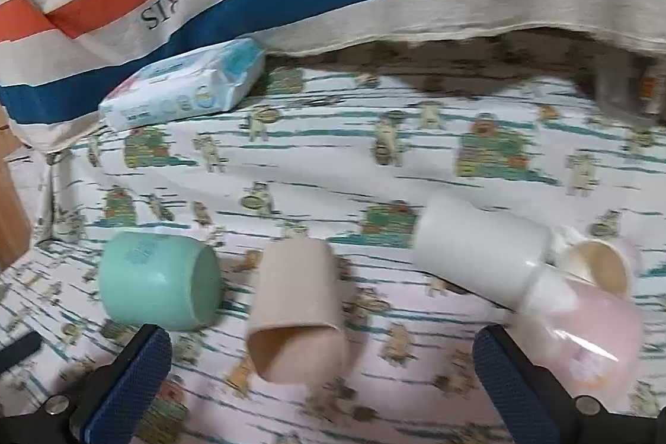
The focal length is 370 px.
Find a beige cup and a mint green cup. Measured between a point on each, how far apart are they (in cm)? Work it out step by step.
Beige cup: at (294, 323), depth ~ 22.3 cm
Mint green cup: at (163, 280), depth ~ 26.8 cm
Offset in the image plane ~ 11.1 cm
Depth offset = 26.8 - 22.3 = 4.5 cm
Straight-line distance = sqrt(offset in the image plane**2 + depth offset**2) = sqrt(11.1**2 + 4.5**2) = 12.0 cm
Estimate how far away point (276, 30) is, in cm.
37.7
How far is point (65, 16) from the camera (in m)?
0.356
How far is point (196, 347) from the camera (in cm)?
29.7
